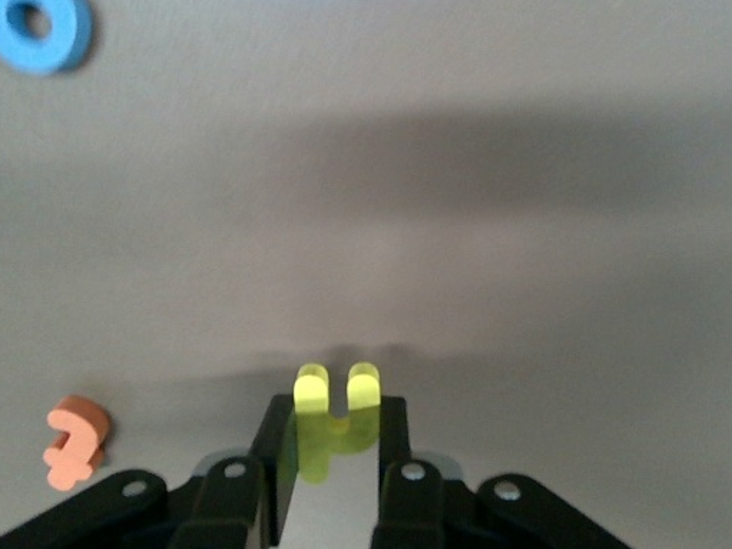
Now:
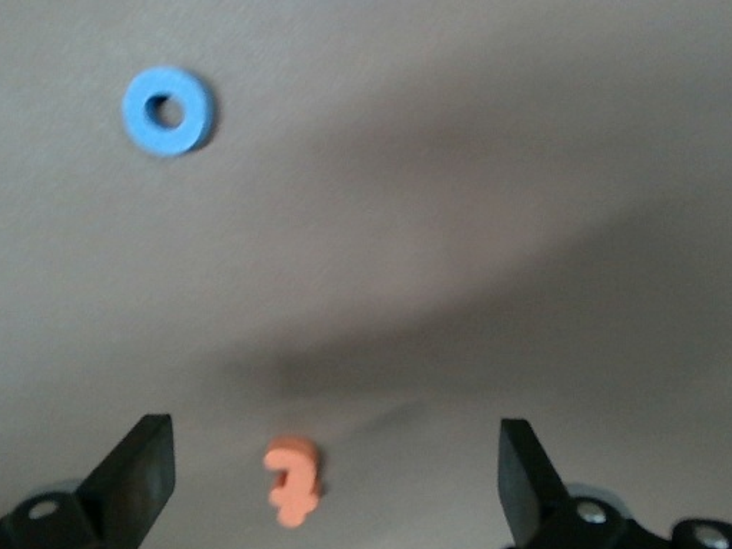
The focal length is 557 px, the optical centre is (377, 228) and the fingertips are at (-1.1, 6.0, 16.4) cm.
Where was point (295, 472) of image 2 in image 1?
[78, 437]
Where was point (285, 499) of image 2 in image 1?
[60, 461]
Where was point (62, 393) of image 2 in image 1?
out of view
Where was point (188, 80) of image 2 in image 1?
out of view
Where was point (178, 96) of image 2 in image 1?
[48, 8]
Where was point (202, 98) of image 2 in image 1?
[74, 21]
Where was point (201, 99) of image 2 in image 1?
[72, 22]
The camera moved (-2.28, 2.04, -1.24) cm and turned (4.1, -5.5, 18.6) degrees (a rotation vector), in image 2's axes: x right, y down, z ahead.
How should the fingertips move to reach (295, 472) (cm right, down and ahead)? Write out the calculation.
In image 1: (78, 437)
Lens distortion: small
Corrected for the turn = (78, 437) rotated by (-4.1, 5.5, -18.6) degrees = (220, 551)
Parallax in y = 551 - 472 = 79 px
Pixels from centre = 551 - 228 = 323 px
Depth = (focal length * move down - pixels from centre * move ahead) / parallax = (557 * 2.04 - 323 * (-1.24)) / 79 = (1136.28 - (-400.52)) / 79 = 1536.8 / 79 = 19.5 cm
Right of the camera = (x - centre x) * depth / focal length = (295 - 377) * 19.5 / 557 = -2.9 cm
Down from the camera = (y - centre y) * depth / focal length = (472 - 228) * 19.5 / 557 = 8.5 cm
From the fingertips = (right, down, depth) - fingertips = (-2.9, 8.5, 19.5) - (-1.1, 6.0, 16.4) = (-1.8, 2.5, 3.1) cm
Between the fingers? no
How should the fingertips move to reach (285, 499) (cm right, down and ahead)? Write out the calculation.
In image 1: (60, 461)
Lens distortion: small
Corrected for the turn = (60, 461) rotated by (-4.1, 5.5, -18.6) degrees = (211, 579)
Parallax in y = 579 - 499 = 80 px
Pixels from centre = 579 - 228 = 351 px
Depth = (focal length * move down - pixels from centre * move ahead) / parallax = (557 * 2.04 - 351 * (-1.24)) / 80 = (1136.28 - (-435.24)) / 80 = 1571.52 / 80 = 19.6 cm
Right of the camera = (x - centre x) * depth / focal length = (285 - 377) * 19.6 / 557 = -3.2 cm
Down from the camera = (y - centre y) * depth / focal length = (499 - 228) * 19.6 / 557 = 9.5 cm
From the fingertips = (right, down, depth) - fingertips = (-3.2, 9.5, 19.6) - (-1.1, 6.0, 16.4) = (-2.1, 3.5, 3.2) cm
Between the fingers? no
